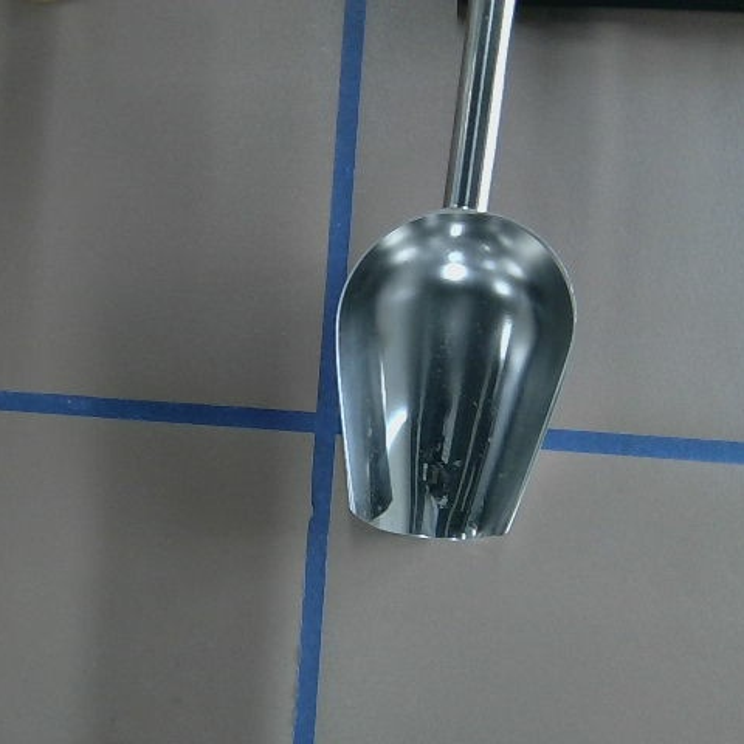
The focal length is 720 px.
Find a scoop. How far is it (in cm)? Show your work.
Pixel: (454, 389)
Opposite edges: (354, 270), (564, 270)
Span in pixels = 564 - 354 = 210 px
Physical span ~ 8.4 cm
Distance from the camera = focal length * physical span / span in pixels = 720 * 8.4 / 210 = 28.8 cm
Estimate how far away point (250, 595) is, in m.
0.345
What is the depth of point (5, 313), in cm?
35.9
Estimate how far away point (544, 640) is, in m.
0.333
